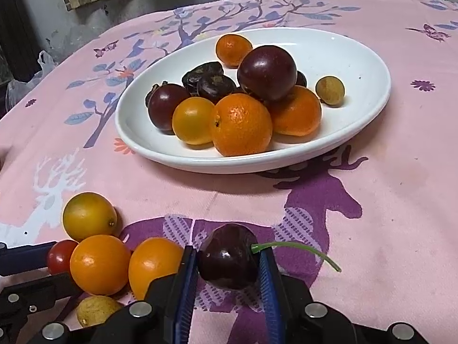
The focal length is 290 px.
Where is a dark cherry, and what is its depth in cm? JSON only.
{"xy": [225, 259], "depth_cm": 11.2}
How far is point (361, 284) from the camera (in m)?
0.134
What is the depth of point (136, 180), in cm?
22.7
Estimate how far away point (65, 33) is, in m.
1.241
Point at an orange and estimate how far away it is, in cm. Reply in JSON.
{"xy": [241, 122], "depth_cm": 18.2}
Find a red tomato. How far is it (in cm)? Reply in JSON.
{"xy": [59, 255], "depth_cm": 16.5}
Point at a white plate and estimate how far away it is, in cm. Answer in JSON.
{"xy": [320, 53], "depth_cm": 29.8}
